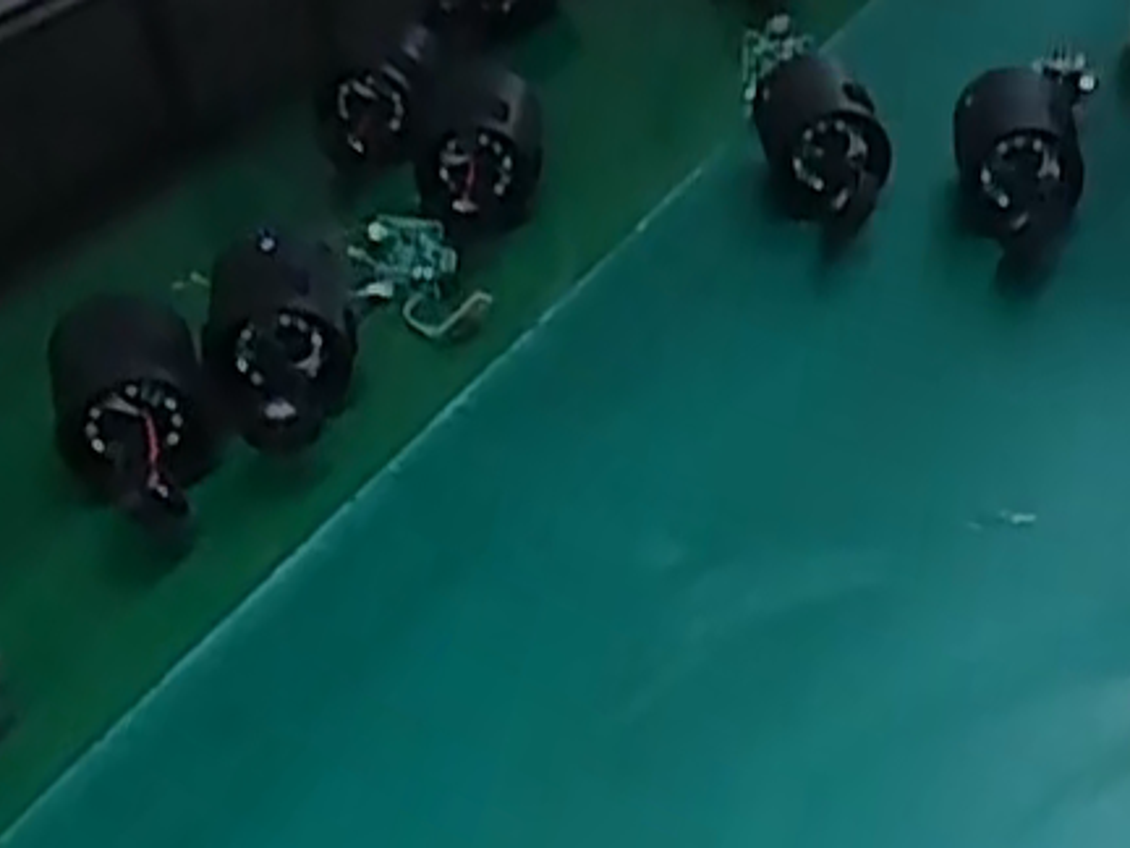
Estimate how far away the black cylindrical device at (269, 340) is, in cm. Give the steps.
Edges: (279, 230), (279, 452)
Real size ≈ 8.8 cm
Size in pixels = 452 - 230 = 222 px
Focal length ≈ 1550 px
Distance = focal length · real size / size in pixels = 1550 · 8.8 / 222 = 61.4 cm
